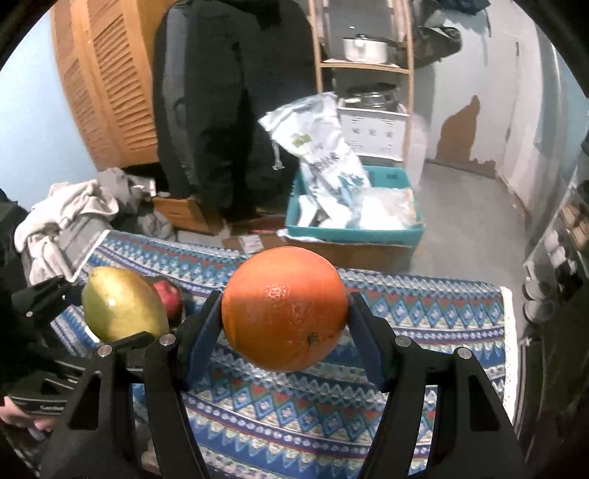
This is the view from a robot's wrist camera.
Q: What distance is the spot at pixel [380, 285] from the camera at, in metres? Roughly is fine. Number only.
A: 0.37
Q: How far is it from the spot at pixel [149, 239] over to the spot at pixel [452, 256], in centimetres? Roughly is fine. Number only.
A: 115
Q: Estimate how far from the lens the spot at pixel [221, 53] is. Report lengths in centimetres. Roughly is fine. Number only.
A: 42
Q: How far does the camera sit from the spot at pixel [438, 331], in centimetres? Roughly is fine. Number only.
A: 31
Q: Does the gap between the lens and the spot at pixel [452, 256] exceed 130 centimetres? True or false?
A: False
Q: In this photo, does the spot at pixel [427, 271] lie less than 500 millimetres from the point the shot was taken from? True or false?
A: False
